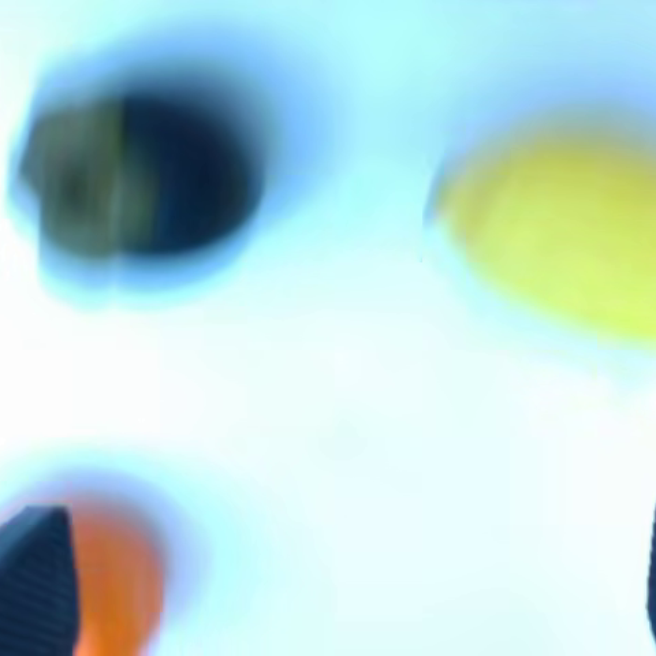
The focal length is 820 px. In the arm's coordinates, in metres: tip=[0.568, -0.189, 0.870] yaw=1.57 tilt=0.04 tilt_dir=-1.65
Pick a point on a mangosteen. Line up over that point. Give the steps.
Mangosteen: at (137, 179)
Spot straight below the gripper: (363, 251)
Gap right in the image ≈ -0.056 m
Gap up in the image ≈ 0.032 m
Image right, in the arm's axes = (cos(yaw), sin(yaw)) = (cos(1.57), sin(1.57)) = (0.001, 1.000)
Image up, in the arm's axes = (-sin(yaw), cos(yaw)) = (-1.000, 0.001)
Move = gap right × image right + gap up × image up = -0.056 × (0.001, 1.000) + 0.032 × (-1.000, 0.001) = (-0.032, -0.056) m
New position = tip + move = (0.568, -0.189) + (-0.032, -0.056) = (0.536, -0.245) m
Distance to move = √((-0.032)² + (-0.056)²) = 0.064 m
Lined up before the move (within 0.02 m)? 0.064 ≥ 0.02, so no
